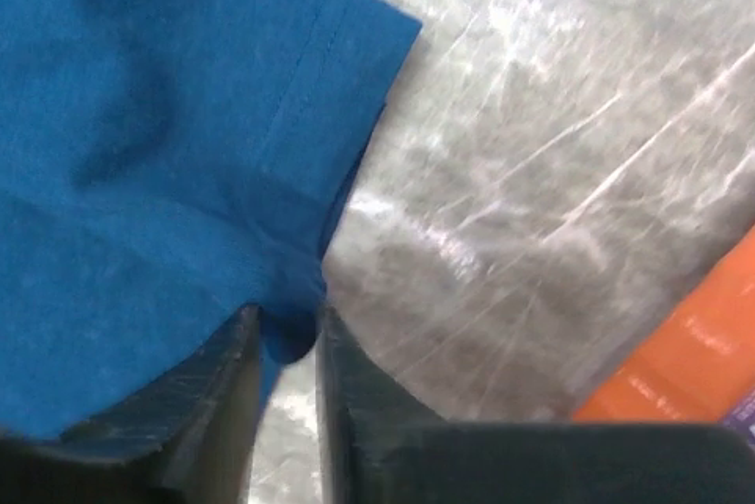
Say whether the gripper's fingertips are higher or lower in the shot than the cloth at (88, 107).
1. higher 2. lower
2
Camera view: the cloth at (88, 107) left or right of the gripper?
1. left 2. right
1
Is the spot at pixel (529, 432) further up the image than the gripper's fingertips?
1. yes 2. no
2
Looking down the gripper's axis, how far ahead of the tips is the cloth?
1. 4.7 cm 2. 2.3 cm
1
